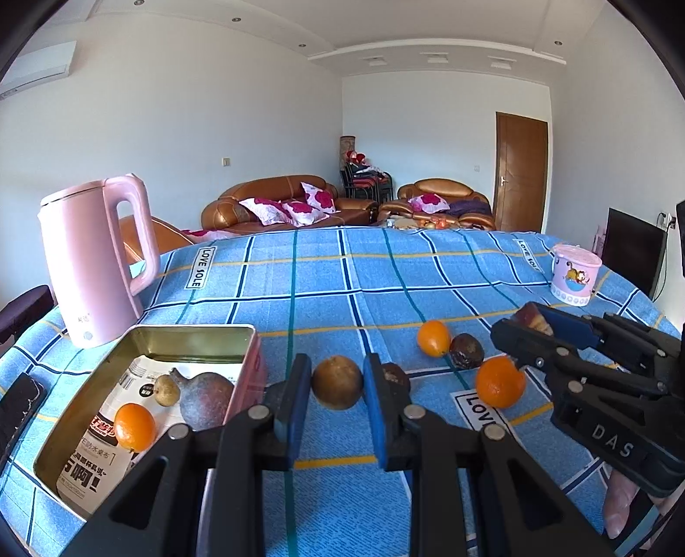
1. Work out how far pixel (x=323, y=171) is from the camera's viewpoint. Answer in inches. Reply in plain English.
155.3 inches or so.
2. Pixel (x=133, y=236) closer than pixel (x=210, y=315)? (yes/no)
no
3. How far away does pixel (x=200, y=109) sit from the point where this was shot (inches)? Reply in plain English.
76.6 inches.
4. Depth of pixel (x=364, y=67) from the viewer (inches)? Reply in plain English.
Roughly 131.9 inches from the viewpoint.
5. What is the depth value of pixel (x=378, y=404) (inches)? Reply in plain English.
Close to 3.3 inches.
